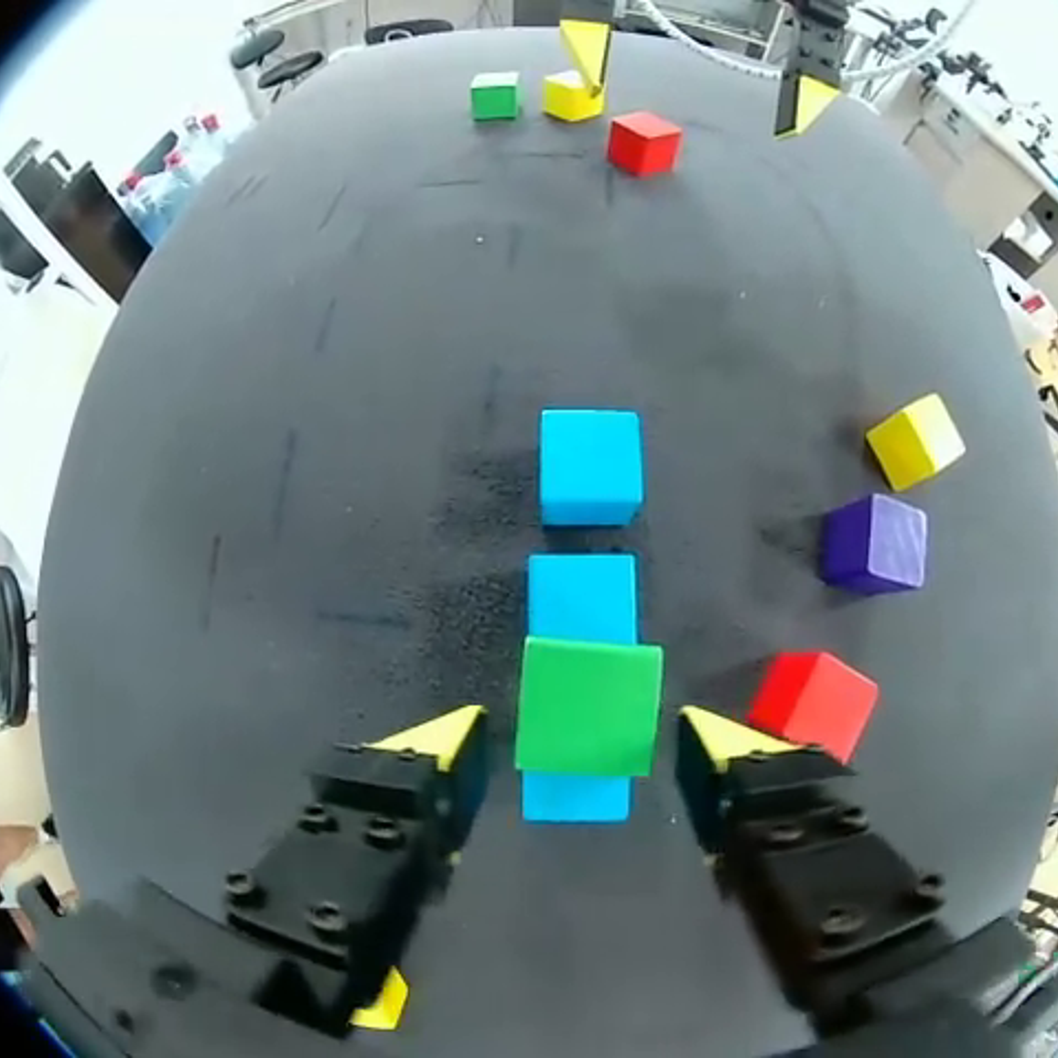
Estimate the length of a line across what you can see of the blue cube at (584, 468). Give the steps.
Real size ≈ 3.0 cm
Opposite edges: (541, 468), (642, 468)
Size in the image = 642 - 541 = 101 px
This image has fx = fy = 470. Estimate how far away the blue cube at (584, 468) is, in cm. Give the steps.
Distance from the camera = focal length × real size / size in the image = 470 × 3.0 / 101 = 14.0 cm
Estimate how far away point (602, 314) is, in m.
0.184
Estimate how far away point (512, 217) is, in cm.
19.4
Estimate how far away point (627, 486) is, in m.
0.136
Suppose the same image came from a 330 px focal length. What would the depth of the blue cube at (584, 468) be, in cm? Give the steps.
Distance from the camera = focal length × real size / size in the image = 330 × 3.0 / 101 = 9.8 cm
